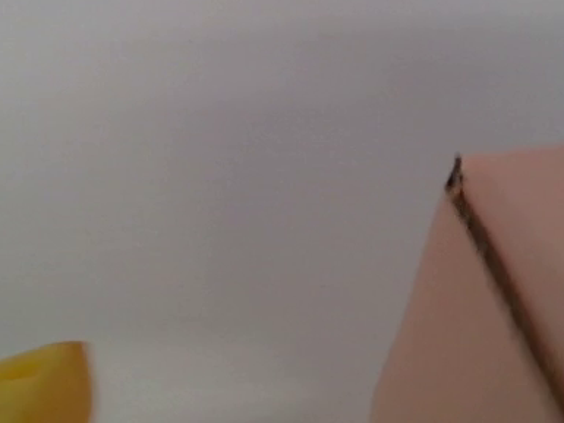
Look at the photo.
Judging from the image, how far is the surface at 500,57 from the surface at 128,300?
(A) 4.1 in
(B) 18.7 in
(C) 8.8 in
(C) 8.8 in
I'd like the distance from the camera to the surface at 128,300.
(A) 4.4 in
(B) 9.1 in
(B) 9.1 in
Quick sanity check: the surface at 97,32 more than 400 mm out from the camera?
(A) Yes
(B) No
(B) No
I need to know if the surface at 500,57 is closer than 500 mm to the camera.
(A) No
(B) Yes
(B) Yes
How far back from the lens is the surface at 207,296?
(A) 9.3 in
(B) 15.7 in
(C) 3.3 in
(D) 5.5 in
(A) 9.3 in
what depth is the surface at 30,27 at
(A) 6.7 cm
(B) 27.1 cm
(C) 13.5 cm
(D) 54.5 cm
(B) 27.1 cm
